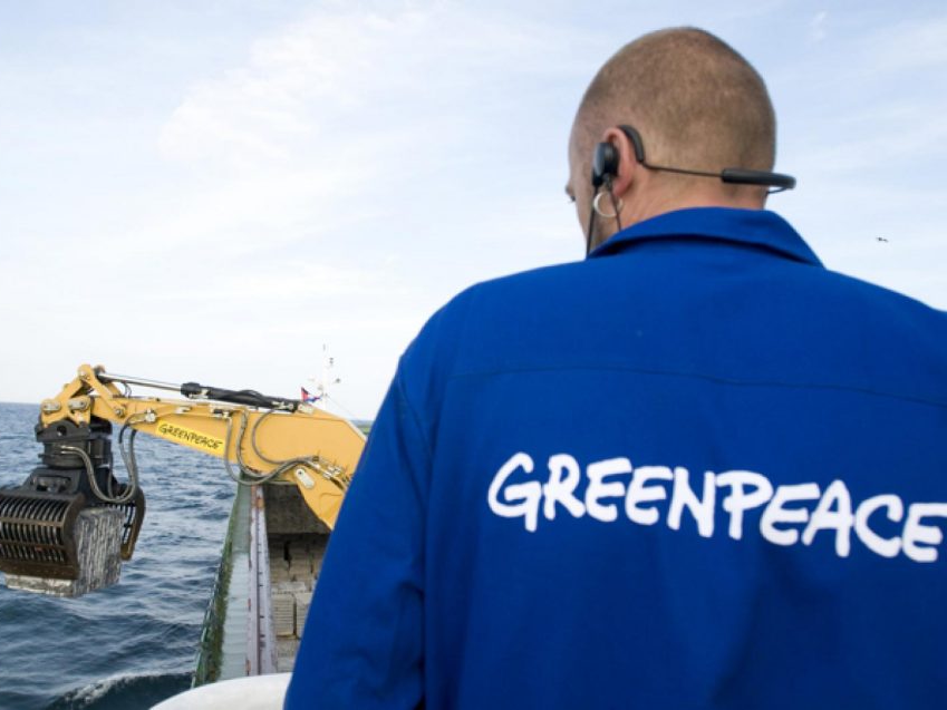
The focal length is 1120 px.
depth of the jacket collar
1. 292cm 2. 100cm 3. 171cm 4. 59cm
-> 2.
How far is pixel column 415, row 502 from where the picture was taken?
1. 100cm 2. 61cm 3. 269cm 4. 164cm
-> 1.
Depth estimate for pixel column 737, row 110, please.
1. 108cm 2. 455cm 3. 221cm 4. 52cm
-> 1.
